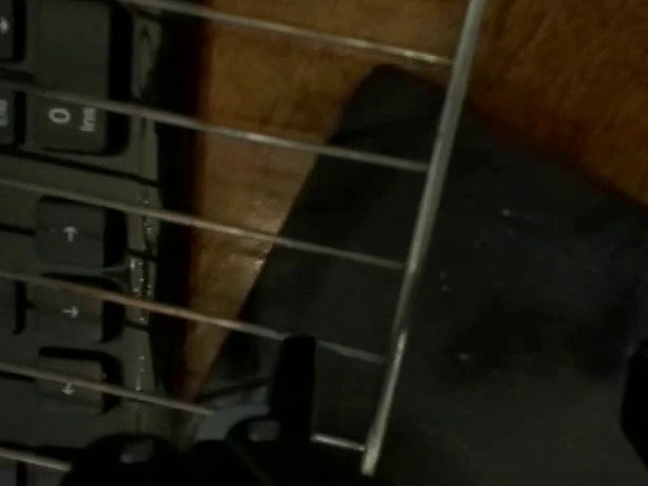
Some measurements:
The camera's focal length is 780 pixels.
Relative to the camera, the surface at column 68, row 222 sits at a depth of 18 cm.
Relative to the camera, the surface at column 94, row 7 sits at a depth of 17 cm.
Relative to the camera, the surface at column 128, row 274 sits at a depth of 19 cm.
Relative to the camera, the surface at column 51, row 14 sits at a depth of 18 cm.
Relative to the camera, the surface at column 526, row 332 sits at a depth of 18 cm.
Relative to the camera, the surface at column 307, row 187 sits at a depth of 19 cm.
